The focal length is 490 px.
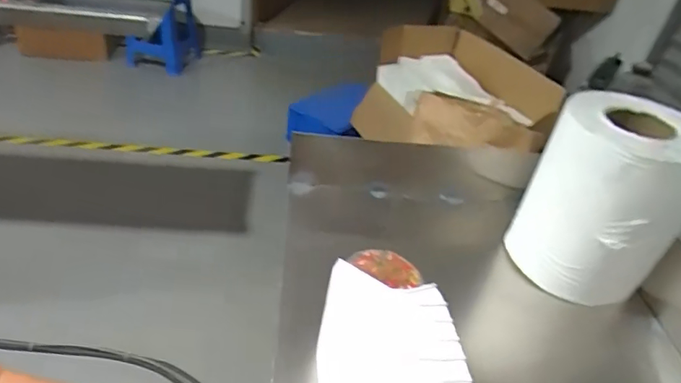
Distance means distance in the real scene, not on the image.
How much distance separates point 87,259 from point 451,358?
1.881 metres

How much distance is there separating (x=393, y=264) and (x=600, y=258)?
280mm

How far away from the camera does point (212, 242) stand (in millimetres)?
2001

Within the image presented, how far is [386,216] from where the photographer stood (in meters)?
0.824

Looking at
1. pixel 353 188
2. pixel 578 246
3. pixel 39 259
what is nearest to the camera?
pixel 578 246

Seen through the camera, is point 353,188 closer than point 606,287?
No

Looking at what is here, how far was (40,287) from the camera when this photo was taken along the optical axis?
194.5cm

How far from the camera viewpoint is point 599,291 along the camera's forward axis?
67.5 cm

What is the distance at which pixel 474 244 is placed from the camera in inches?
35.57

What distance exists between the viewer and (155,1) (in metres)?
1.458

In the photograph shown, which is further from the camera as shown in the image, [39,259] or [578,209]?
[39,259]

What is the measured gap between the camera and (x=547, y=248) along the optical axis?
2.173 ft

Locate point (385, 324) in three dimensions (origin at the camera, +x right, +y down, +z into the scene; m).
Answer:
(0.042, 0.127, 0.471)

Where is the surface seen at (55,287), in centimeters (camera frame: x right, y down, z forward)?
(-117.2, 39.4, 193.4)

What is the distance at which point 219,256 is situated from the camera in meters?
1.979

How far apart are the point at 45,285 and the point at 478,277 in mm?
1872

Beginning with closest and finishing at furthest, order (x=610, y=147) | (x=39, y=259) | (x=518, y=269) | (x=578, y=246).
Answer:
(x=610, y=147), (x=578, y=246), (x=518, y=269), (x=39, y=259)

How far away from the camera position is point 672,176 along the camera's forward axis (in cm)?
55.0

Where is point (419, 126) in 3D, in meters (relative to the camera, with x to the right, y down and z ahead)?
(0.254, -0.208, 1.592)

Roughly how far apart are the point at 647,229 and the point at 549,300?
168 millimetres

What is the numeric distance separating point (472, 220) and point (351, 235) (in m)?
0.217

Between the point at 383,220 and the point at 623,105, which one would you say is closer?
the point at 623,105

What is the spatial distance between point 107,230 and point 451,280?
162.8 centimetres
